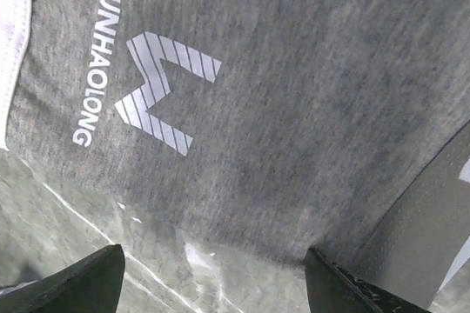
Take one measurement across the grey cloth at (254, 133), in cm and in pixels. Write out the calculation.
Physical size ≈ 15.5 cm
Edge pixels: (7, 133), (454, 133)
Apparent size = 454 - 7 = 447 px
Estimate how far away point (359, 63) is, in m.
0.11
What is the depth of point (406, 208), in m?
0.13
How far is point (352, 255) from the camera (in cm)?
14.2
